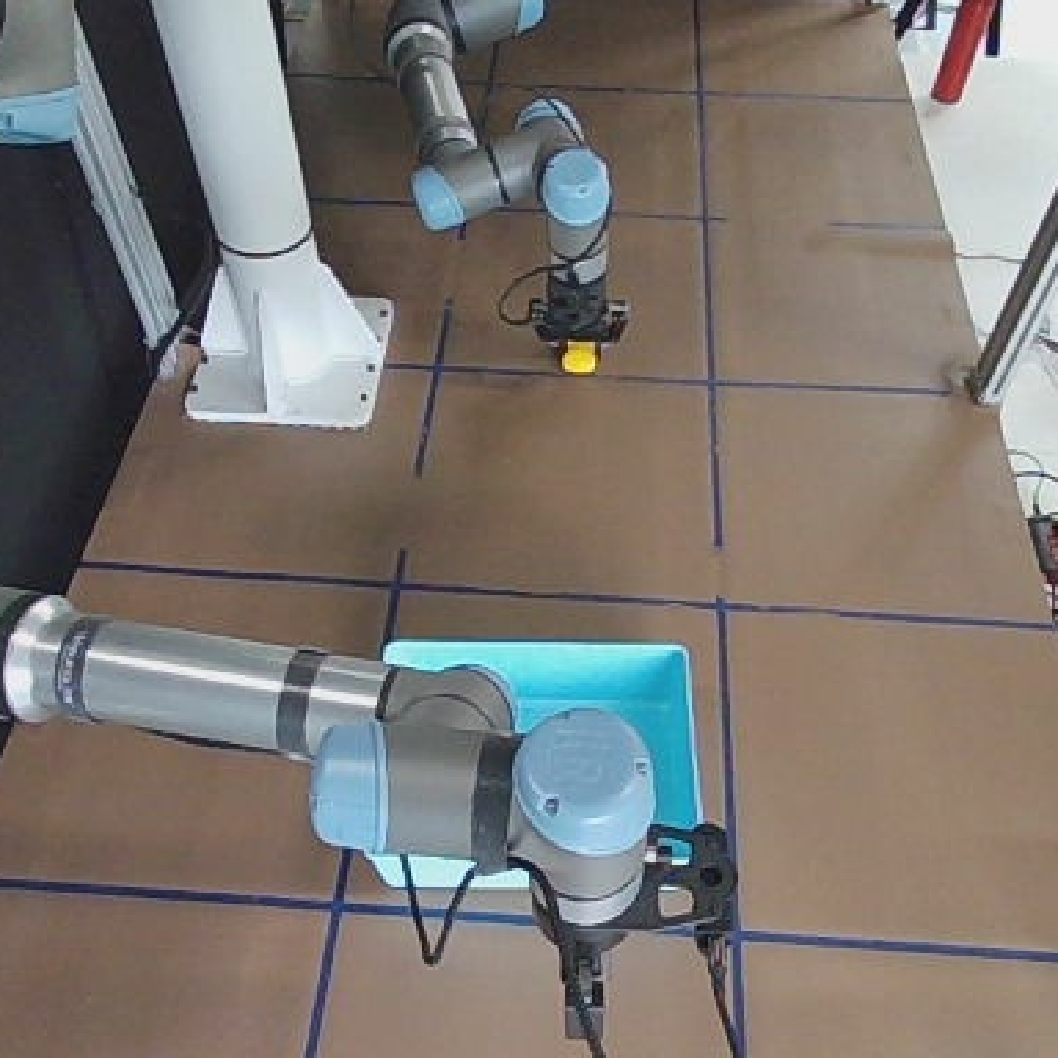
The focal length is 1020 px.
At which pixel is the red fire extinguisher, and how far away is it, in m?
(960, 53), 2.044 m
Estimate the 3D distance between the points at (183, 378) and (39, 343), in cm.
19.5
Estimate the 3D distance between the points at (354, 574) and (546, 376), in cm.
43.6
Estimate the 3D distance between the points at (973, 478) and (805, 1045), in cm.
78.9
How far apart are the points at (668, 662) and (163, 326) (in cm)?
86.5
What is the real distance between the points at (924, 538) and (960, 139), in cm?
118.6
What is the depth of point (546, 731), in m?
0.555
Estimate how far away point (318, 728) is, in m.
0.699
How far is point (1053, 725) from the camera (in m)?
1.145
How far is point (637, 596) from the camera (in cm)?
124.7
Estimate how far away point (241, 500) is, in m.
1.341
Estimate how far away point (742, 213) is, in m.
1.704
